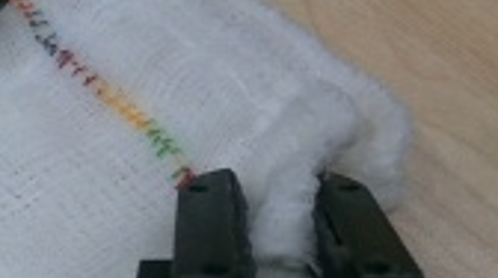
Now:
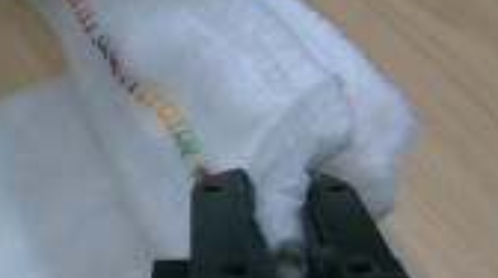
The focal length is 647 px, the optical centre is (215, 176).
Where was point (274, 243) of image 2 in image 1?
moved
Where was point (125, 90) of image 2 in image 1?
moved
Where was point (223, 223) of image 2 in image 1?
on the gripper
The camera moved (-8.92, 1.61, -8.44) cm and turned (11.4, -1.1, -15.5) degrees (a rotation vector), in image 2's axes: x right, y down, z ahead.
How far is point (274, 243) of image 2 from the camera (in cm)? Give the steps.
Same point in image 1: it moved, so can't triangulate
Depth by eye ≈ 9.1 cm
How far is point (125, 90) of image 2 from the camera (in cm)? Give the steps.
Same point in image 1: it moved, so can't triangulate
Depth by eye ≈ 11.7 cm
